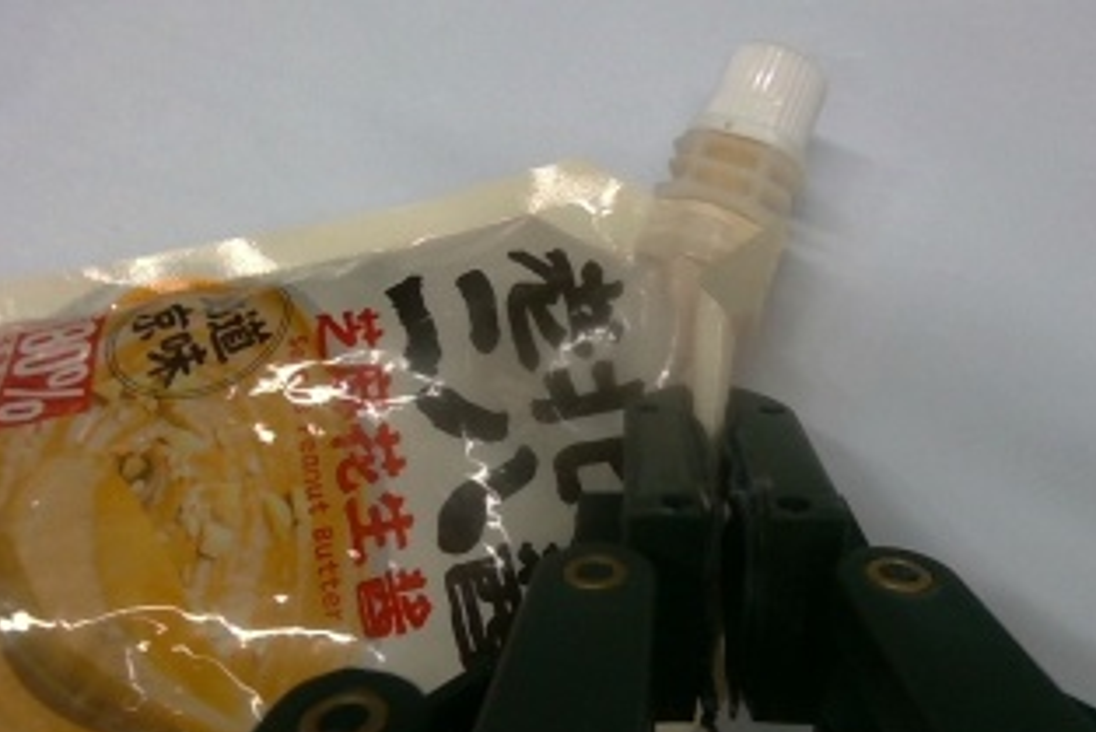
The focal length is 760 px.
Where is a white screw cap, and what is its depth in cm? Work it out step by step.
Location: (765, 110)
Edge pixels: (724, 82), (817, 113)
Apparent span = √((817 − 724)² + (113 − 82)²) = 98 px
Actual span ≈ 1.3 cm
Distance from the camera = focal length × actual span / apparent span = 760 × 1.3 / 98 = 10.1 cm
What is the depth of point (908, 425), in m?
0.116
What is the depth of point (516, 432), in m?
0.102
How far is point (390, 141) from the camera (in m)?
0.143
